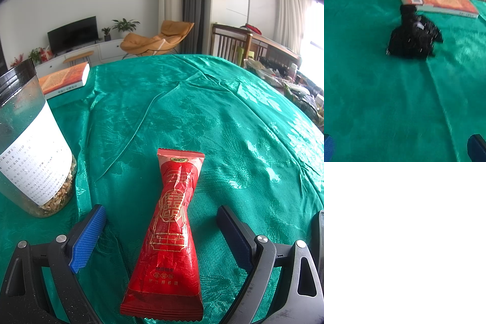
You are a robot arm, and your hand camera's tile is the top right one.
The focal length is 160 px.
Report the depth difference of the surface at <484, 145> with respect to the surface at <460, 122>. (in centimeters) roughly -9.4 cm
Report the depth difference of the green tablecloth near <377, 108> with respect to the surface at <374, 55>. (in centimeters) roughly -5.6 cm
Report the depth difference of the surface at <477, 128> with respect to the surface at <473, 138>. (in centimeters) roughly 7.8 cm
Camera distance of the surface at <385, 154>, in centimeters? roughly 15.0 cm
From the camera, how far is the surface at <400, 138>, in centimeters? roughly 16.3 cm
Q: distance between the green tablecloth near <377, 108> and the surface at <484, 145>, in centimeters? roughly 12.7 cm
